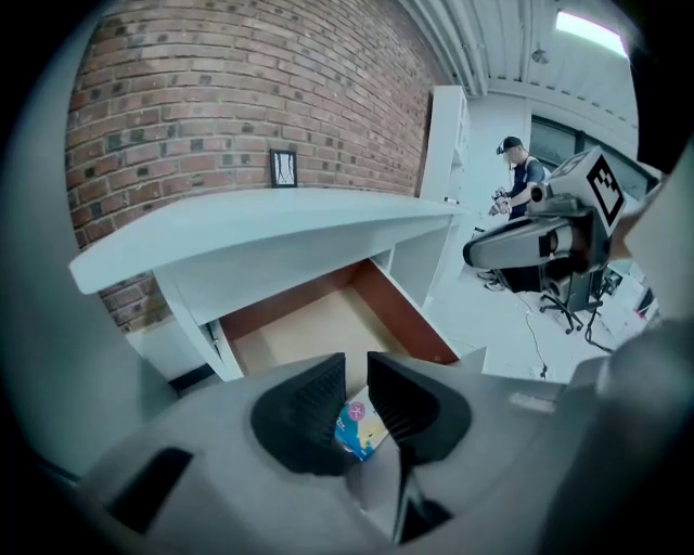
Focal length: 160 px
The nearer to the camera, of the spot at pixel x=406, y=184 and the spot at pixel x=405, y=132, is the spot at pixel x=405, y=132.
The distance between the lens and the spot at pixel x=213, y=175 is 39.5 cm.
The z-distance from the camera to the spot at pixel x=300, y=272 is 17.3 cm.
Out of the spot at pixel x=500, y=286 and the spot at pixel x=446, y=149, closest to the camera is the spot at pixel x=446, y=149.
